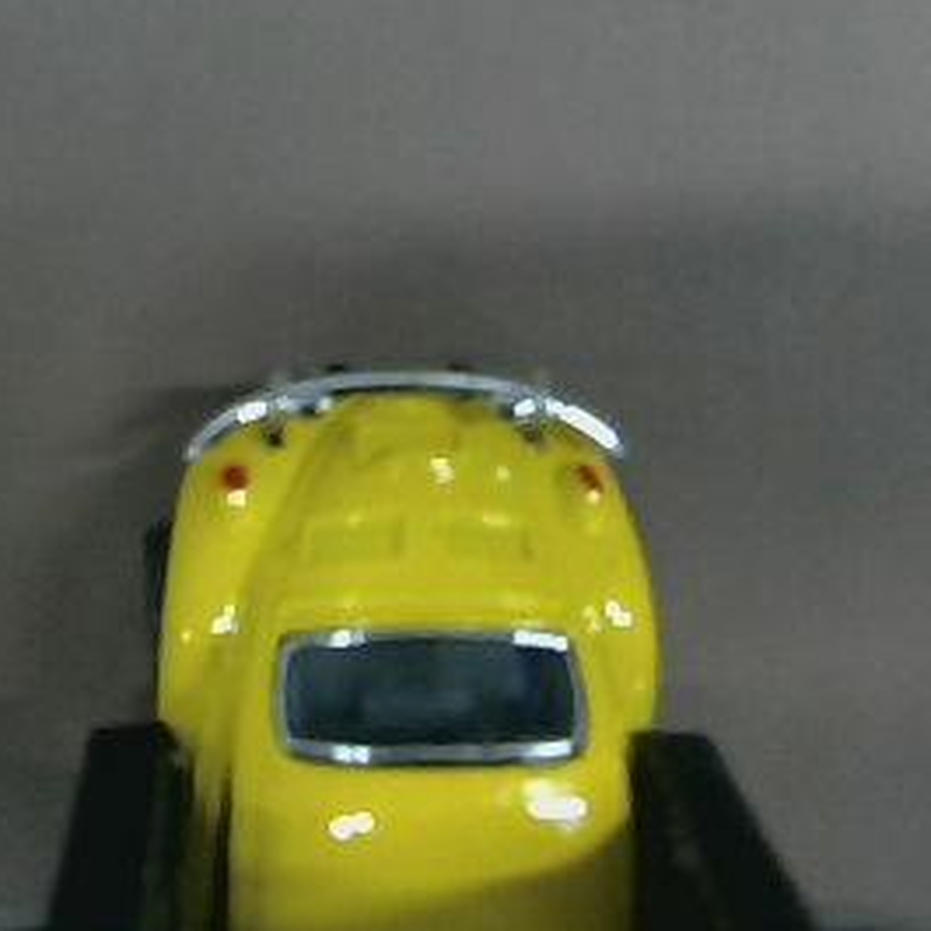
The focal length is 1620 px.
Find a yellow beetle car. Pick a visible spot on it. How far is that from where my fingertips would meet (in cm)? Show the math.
Where the fingertips would meet: pixel (394, 830), depth: about 16.0 cm
Yellow beetle car: pixel (404, 617), depth: about 13.6 cm
Forward = object depth - fingertip depth = 13.6 - 16.0 = -2.4 cm
Right of the fingertips: about -0.1 cm
Down from the fingertips: about -2.6 cm
Total distance = sqrt(forward^2 + right^2 + down^2) = sqrt((-2.4)^2 + (-0.1)^2 + (-2.6)^2) = 3.5 cm
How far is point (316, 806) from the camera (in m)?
0.130
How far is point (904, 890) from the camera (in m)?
0.177
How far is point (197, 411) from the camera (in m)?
0.166
